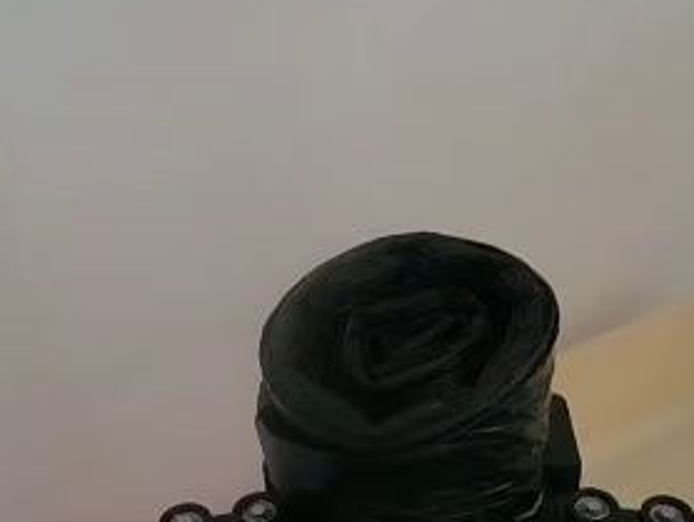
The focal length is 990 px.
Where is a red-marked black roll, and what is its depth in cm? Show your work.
Location: (428, 518)
Opposite edges: (260, 431), (544, 441)
Apparent span = √((544 - 260)² + (441 - 431)²) = 284 px
Real span ≈ 4.4 cm
Distance = focal length · real span / apparent span = 990 · 4.4 / 284 = 15.3 cm
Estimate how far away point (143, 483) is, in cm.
43.0
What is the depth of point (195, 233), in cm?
39.3
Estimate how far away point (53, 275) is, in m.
0.359
